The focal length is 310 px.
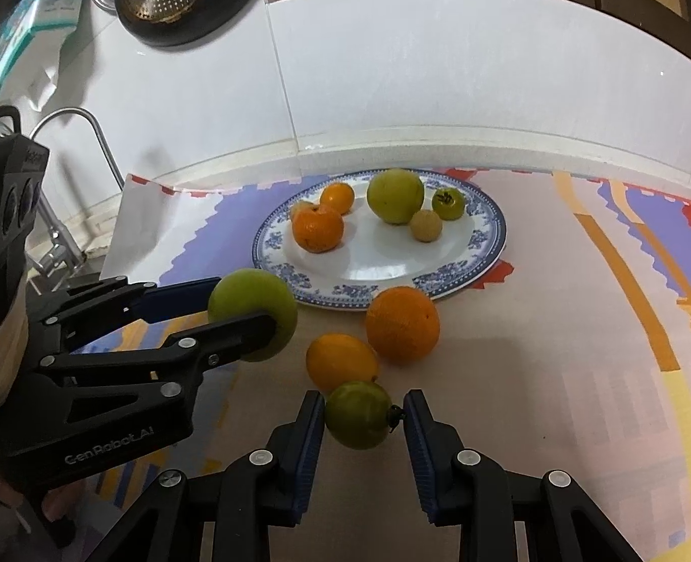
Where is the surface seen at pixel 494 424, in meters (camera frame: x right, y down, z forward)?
(0.073, 0.069, 0.129)

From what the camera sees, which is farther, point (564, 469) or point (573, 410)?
point (573, 410)

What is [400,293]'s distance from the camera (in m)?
0.159

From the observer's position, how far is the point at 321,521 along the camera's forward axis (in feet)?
0.356

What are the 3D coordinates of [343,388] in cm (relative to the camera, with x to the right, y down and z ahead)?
(-0.1, 4.1, 11.3)

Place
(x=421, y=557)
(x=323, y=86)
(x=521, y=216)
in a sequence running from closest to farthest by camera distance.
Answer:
(x=421, y=557)
(x=521, y=216)
(x=323, y=86)

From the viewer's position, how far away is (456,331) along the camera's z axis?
0.581 feet

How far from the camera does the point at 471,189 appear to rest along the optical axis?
28.3 cm

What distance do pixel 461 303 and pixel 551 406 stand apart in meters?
0.088

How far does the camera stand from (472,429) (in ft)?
0.425

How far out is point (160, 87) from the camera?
1.024ft

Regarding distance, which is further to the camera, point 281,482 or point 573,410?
point 573,410

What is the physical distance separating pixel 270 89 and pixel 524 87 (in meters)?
0.290

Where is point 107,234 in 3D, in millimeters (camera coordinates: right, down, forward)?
(-462, -104, 472)

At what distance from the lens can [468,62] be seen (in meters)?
0.257

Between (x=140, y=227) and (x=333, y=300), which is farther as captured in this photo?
(x=140, y=227)

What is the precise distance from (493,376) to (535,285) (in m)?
0.086

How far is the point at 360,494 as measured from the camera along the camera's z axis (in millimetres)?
116

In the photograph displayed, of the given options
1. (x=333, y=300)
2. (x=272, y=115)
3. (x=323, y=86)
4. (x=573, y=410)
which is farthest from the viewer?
(x=272, y=115)

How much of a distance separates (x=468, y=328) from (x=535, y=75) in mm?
303

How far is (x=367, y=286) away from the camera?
207mm

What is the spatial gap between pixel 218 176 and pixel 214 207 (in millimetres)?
47

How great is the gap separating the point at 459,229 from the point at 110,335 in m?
0.337
